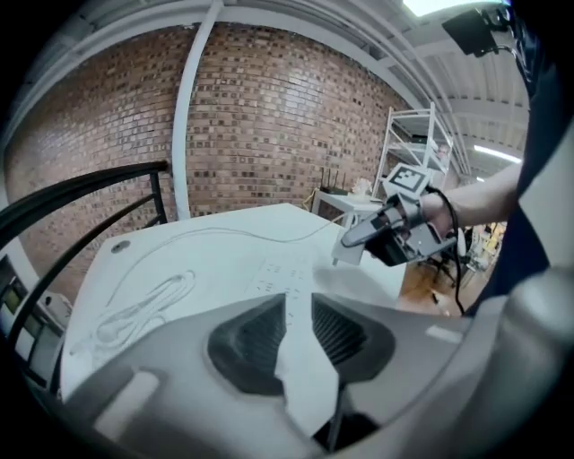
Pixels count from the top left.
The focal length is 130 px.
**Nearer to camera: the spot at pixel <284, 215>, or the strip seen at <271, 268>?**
strip seen at <271, 268>

